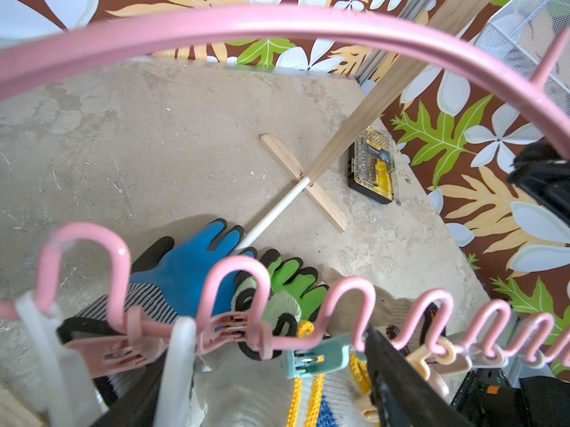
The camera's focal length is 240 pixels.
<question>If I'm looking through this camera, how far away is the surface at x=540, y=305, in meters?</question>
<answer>The surface at x=540, y=305 appears at a camera distance of 0.578 m.</answer>
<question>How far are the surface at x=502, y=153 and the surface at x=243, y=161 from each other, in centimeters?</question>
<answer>In the real scene, the surface at x=502, y=153 and the surface at x=243, y=161 are separated by 61.0 cm, point to point.</answer>
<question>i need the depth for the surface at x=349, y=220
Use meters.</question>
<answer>Looking through the camera, the surface at x=349, y=220 is about 0.477 m away.</answer>
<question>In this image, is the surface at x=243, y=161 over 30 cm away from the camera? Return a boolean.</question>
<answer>true</answer>
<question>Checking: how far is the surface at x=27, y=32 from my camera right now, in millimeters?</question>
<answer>In camera coordinates, the surface at x=27, y=32 has a depth of 335 mm.</answer>
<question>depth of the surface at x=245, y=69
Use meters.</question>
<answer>From the lens, the surface at x=245, y=69 is about 0.518 m away.</answer>
